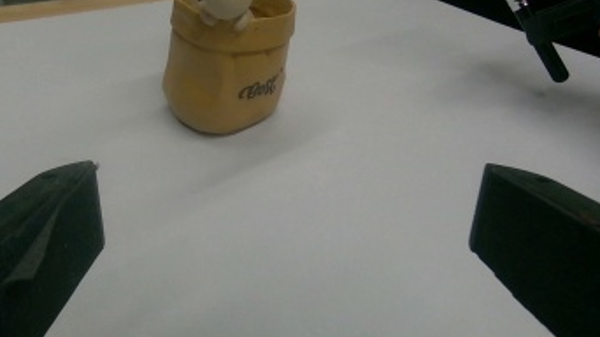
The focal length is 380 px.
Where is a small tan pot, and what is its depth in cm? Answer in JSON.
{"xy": [225, 74], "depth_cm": 22.4}
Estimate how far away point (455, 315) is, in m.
0.173
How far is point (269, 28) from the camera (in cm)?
22.1
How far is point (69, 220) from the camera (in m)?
0.074
